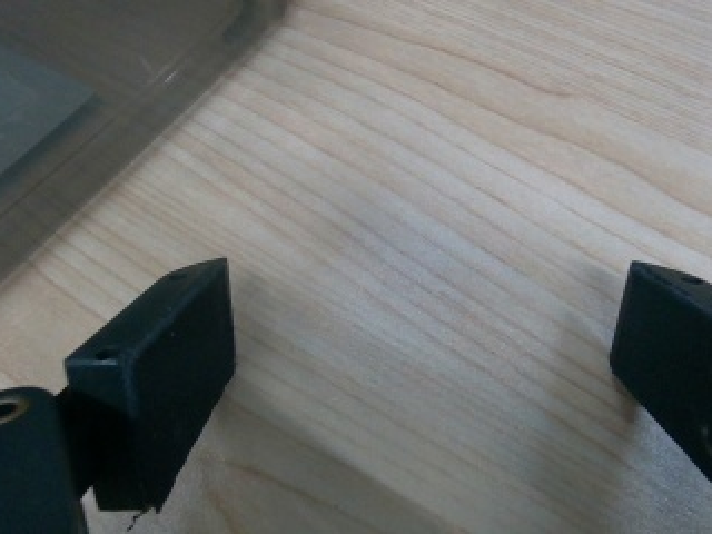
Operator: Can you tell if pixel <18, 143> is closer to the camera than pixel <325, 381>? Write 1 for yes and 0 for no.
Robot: 0
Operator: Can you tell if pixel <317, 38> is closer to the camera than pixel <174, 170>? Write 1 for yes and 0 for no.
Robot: 0
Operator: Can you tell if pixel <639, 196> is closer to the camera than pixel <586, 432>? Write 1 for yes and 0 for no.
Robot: 0
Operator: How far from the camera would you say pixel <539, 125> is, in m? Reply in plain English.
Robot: Close to 0.129m.
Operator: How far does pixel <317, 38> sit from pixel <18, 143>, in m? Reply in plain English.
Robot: Best guess: 0.088m.
